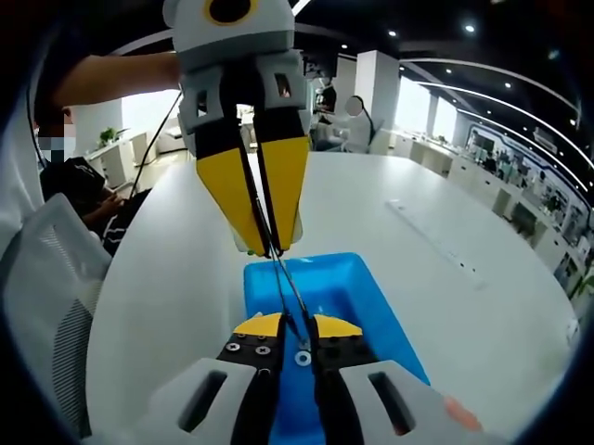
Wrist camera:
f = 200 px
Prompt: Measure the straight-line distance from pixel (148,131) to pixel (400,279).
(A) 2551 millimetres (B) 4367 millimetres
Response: (B) 4367 millimetres

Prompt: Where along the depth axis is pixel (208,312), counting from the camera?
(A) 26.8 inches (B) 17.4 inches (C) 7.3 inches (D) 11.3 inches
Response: (C) 7.3 inches

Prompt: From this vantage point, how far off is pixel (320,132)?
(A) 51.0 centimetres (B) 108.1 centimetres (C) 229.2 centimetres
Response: (C) 229.2 centimetres

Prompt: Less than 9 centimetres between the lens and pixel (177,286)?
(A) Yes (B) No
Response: (B) No

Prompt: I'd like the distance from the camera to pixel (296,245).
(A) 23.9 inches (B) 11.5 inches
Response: (B) 11.5 inches

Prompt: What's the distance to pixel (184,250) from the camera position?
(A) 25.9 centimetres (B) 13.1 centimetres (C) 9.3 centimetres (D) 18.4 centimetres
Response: (A) 25.9 centimetres

